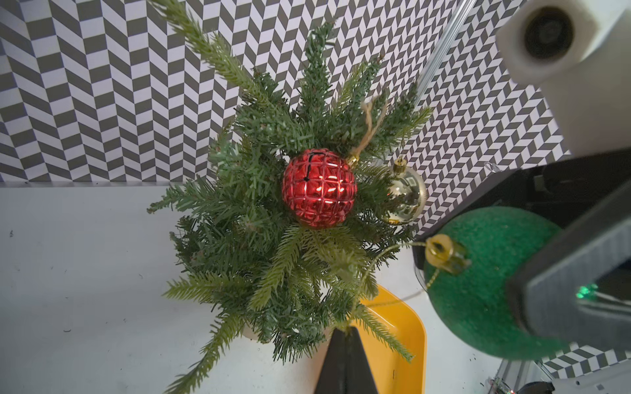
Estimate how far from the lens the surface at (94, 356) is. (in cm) approx. 28 cm
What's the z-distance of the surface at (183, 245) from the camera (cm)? approx. 20 cm
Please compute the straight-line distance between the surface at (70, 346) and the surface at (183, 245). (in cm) approx. 23 cm
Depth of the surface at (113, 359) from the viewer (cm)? approx. 28 cm
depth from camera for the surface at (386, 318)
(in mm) approx. 492 mm
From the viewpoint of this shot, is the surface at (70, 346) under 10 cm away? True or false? false
